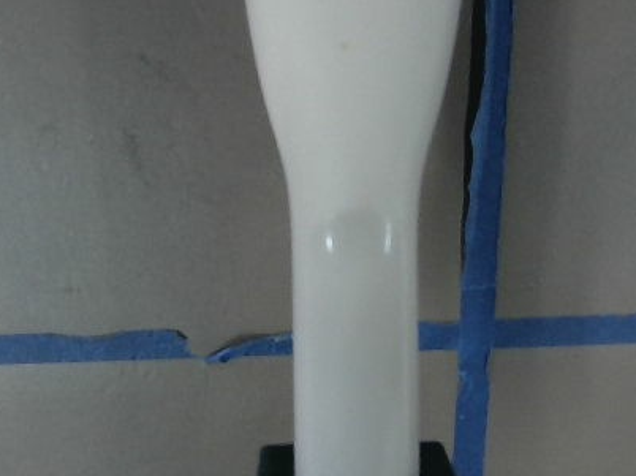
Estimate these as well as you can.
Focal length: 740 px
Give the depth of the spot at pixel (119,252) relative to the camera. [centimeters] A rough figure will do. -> 20
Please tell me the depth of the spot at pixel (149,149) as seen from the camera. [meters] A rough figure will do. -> 0.19
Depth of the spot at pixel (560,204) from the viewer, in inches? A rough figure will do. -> 8
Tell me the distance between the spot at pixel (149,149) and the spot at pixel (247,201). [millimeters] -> 29
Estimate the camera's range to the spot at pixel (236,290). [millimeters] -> 207
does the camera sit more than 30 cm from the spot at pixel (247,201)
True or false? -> False.
